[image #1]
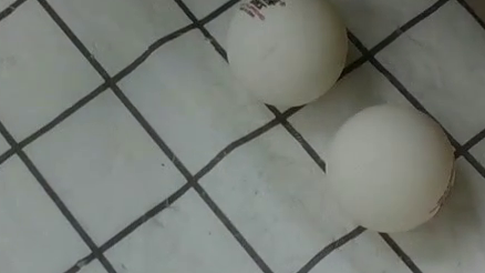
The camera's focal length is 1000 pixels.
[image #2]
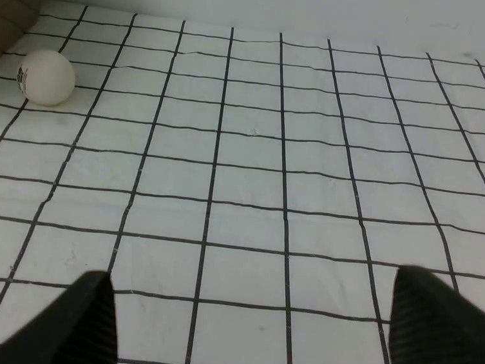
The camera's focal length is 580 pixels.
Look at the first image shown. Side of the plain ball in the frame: right.
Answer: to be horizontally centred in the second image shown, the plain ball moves right.
